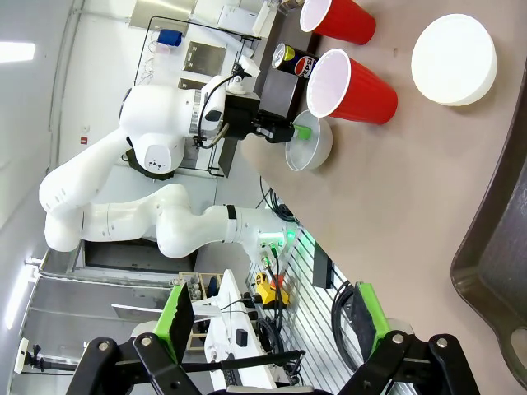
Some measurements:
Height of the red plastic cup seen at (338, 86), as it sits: 0.110 m
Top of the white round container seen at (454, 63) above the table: 0.054 m
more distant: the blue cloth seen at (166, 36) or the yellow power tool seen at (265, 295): The blue cloth
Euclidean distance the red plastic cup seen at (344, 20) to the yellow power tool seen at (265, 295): 0.736 m
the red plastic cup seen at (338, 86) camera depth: 0.399 m
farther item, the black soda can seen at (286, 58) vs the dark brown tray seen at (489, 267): The black soda can
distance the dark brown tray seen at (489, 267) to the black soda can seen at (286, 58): 0.448 m
